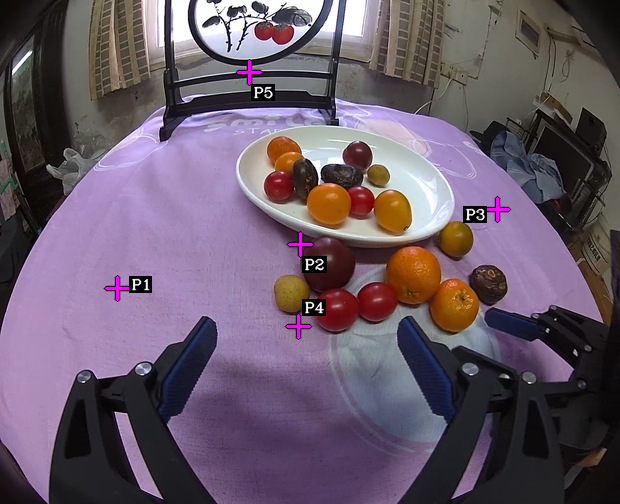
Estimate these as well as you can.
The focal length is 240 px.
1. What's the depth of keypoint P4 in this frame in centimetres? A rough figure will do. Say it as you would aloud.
Sixteen centimetres
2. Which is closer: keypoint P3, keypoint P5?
Keypoint P3
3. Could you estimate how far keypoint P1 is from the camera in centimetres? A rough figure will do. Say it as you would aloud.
Sixteen centimetres
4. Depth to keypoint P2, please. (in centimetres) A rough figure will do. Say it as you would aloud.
Twenty-one centimetres
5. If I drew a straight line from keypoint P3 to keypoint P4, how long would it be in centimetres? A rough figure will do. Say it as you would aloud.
Thirty-seven centimetres
